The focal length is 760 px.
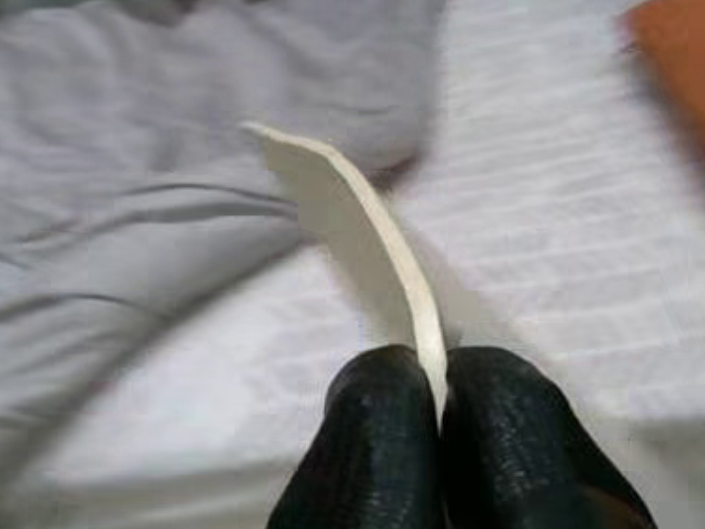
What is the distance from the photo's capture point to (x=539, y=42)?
3.035 feet

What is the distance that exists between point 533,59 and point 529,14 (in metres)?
0.145

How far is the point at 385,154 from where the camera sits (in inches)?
28.45

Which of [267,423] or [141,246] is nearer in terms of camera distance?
[267,423]

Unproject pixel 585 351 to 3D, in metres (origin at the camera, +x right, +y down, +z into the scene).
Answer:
(0.155, 0.058, 0.494)

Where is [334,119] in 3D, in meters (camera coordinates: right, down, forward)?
(-0.018, -0.149, 0.797)

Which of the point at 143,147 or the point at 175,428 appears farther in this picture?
the point at 143,147

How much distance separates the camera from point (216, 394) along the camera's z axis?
0.541 m

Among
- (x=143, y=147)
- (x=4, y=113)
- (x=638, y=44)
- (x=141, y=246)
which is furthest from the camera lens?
(x=4, y=113)

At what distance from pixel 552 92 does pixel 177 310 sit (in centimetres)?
46.4

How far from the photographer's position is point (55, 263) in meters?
0.633

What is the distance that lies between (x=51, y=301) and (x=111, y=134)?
38.8cm

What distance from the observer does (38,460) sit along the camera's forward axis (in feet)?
1.763

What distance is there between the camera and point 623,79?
79.8cm

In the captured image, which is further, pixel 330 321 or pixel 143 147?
pixel 143 147

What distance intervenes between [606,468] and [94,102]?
102.8 centimetres

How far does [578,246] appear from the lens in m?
0.579

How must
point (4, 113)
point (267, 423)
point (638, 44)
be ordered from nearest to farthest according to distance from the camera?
point (267, 423) < point (638, 44) < point (4, 113)

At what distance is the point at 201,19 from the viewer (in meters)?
1.177

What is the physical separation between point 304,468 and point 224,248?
56.2 cm

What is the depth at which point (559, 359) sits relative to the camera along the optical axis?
49.5 centimetres

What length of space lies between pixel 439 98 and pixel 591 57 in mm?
178

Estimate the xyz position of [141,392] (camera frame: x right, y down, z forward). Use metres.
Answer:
(-0.154, 0.094, 0.556)
